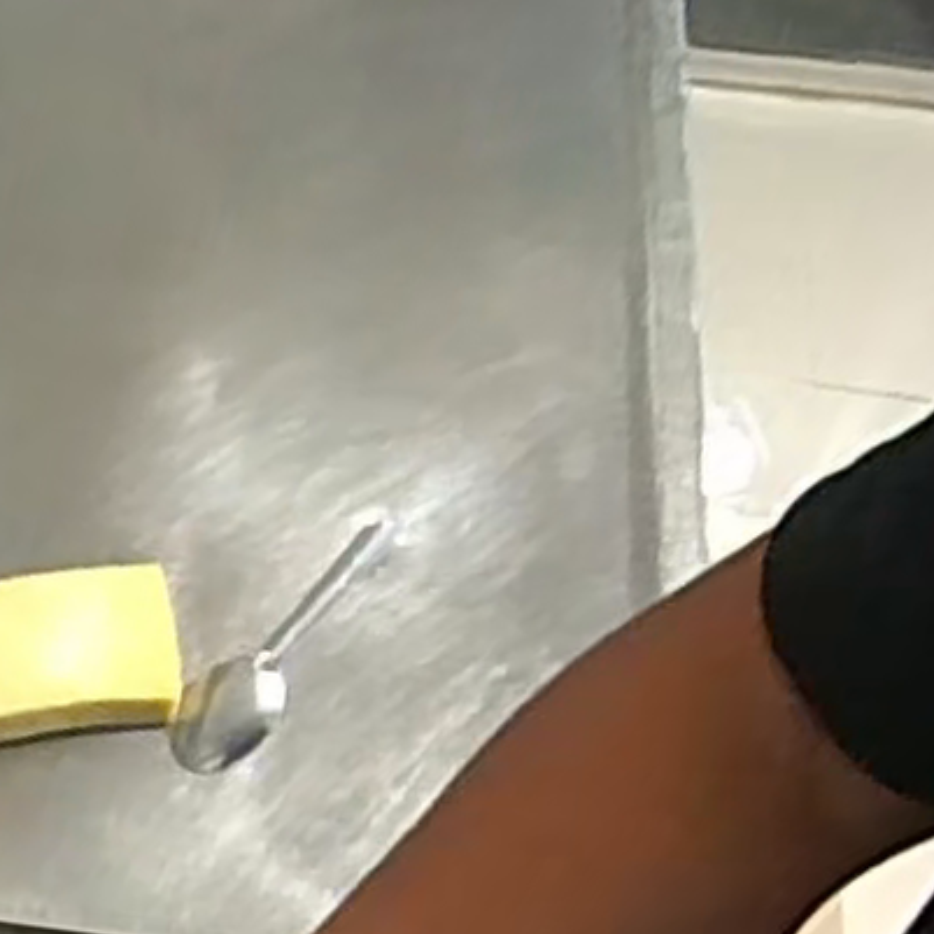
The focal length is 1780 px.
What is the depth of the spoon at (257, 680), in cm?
84.8
